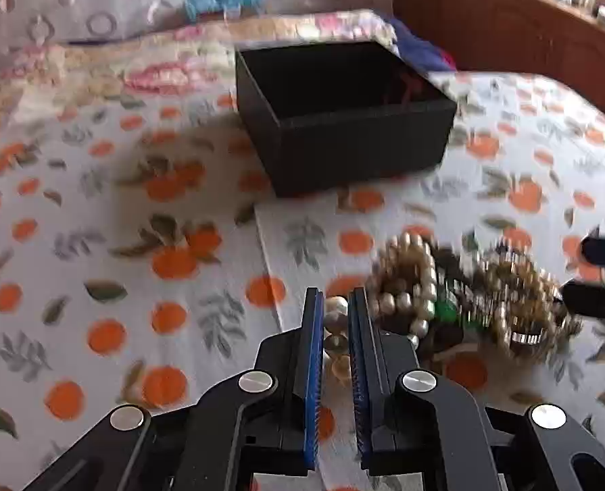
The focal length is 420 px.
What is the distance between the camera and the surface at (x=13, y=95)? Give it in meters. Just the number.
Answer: 0.89
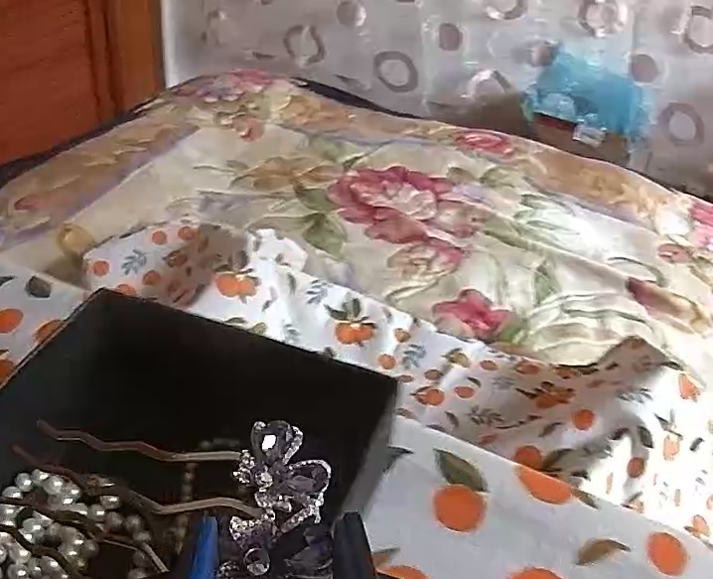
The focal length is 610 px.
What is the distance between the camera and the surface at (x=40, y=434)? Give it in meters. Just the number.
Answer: 0.20
